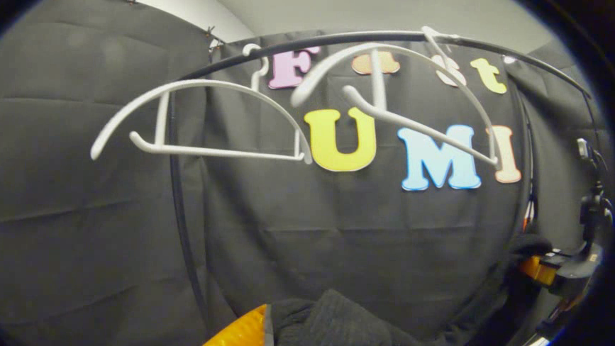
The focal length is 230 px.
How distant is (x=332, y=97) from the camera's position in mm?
1011

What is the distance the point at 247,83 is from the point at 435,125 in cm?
95.7

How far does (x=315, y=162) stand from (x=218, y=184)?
467 mm

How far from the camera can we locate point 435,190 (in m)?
0.821

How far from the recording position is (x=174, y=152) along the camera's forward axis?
0.591 ft

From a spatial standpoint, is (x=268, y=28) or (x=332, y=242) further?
(x=268, y=28)

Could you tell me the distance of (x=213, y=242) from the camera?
0.958 meters

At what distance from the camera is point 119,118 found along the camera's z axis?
126mm

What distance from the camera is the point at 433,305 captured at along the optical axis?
71.3 cm

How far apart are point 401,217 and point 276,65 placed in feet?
3.440

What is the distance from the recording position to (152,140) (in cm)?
75.4

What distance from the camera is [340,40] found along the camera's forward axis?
26.8 cm

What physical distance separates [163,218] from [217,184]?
1.054 ft

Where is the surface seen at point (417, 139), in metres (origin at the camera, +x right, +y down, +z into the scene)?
(0.473, -0.169, 0.882)

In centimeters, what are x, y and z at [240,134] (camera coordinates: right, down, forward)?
(-31.7, -21.4, 103.5)

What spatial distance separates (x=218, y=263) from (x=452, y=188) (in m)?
1.122

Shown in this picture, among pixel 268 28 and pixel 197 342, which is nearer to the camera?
pixel 197 342

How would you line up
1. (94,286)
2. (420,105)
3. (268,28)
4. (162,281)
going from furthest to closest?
(268,28)
(420,105)
(162,281)
(94,286)

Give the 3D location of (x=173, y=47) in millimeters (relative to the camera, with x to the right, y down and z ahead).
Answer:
(-679, -804, 887)

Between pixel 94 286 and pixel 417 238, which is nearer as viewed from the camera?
pixel 94 286

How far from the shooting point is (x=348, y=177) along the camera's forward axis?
3.007 ft

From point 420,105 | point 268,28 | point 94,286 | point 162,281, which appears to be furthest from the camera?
point 268,28

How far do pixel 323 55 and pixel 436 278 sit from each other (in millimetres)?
1325
